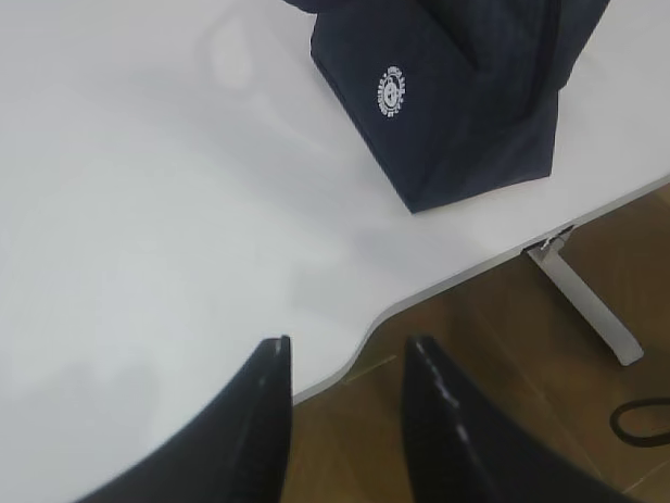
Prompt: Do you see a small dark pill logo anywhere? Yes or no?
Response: no

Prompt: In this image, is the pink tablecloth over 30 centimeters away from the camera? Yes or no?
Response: I don't see any pink tablecloth in this image.

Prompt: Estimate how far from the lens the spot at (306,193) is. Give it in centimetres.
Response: 42.8 centimeters

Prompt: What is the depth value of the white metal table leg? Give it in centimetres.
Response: 118.1 centimeters

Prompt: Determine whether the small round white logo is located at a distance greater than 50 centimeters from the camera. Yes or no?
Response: no

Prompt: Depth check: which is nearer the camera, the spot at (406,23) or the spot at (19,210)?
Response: the spot at (406,23)

